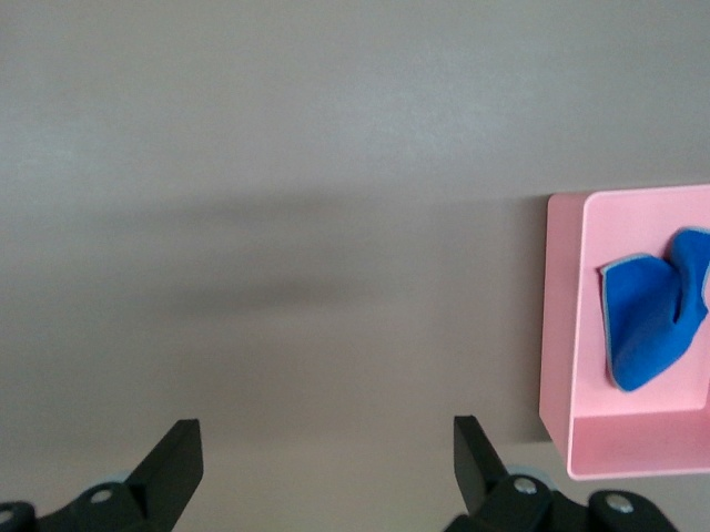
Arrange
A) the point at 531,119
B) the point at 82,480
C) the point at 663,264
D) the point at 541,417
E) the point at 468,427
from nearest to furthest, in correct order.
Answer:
the point at 468,427, the point at 531,119, the point at 663,264, the point at 541,417, the point at 82,480

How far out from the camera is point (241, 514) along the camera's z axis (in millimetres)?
616

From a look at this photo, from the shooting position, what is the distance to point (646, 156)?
49.2 cm

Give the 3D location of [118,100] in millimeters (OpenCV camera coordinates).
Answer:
(-267, -187, 475)

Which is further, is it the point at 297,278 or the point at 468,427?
the point at 297,278

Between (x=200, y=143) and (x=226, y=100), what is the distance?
0.188ft

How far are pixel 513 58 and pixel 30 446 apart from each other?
2.597ft

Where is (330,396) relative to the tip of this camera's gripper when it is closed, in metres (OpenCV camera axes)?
(-0.026, 0.110, 0.404)

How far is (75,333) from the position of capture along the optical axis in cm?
54.6

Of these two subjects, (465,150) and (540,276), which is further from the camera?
(540,276)

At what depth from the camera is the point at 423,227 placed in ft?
1.68

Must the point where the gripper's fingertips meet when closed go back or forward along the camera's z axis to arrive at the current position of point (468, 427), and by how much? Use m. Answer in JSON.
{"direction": "back", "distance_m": 0.027}

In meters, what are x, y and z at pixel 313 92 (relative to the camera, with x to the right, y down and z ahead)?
(-0.049, -0.194, 0.473)

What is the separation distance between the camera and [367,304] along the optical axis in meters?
0.54

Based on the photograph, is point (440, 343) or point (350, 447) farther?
point (350, 447)

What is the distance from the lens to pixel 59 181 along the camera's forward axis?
497 mm

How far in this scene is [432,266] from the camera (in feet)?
1.72

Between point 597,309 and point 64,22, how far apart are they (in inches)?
27.53

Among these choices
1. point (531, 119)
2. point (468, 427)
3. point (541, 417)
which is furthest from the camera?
point (541, 417)

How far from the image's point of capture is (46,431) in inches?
22.90

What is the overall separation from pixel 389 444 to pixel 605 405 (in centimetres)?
29.6

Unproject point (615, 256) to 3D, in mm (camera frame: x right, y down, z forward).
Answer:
(317, -14, 525)

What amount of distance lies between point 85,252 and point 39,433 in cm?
27.6

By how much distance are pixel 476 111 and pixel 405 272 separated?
0.20 metres

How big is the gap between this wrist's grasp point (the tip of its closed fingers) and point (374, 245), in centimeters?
36.5

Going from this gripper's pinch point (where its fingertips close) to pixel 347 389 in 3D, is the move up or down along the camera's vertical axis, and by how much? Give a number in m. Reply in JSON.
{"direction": "down", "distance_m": 0.101}

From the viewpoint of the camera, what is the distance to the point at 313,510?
615 millimetres
